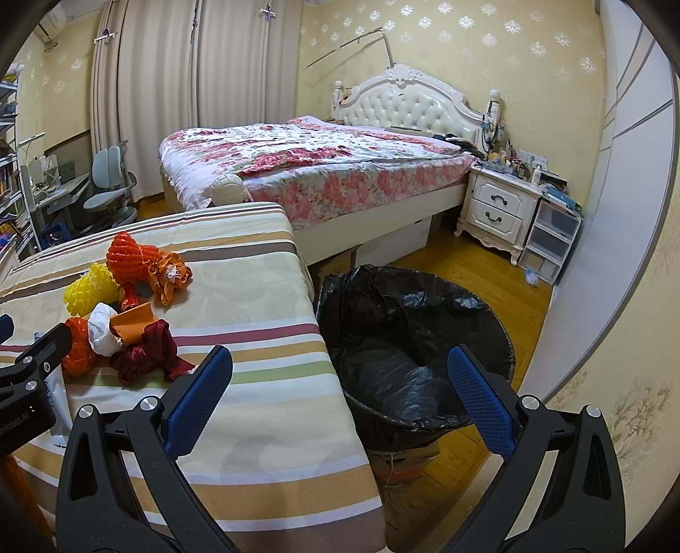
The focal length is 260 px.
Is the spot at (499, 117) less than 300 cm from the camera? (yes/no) yes
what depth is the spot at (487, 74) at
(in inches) 55.7 in
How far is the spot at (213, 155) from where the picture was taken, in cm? 87.0 cm
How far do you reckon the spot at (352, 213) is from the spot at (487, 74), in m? 1.850 m
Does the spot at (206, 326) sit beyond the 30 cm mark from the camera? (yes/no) no
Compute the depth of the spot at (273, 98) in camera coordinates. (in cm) 261.3 cm
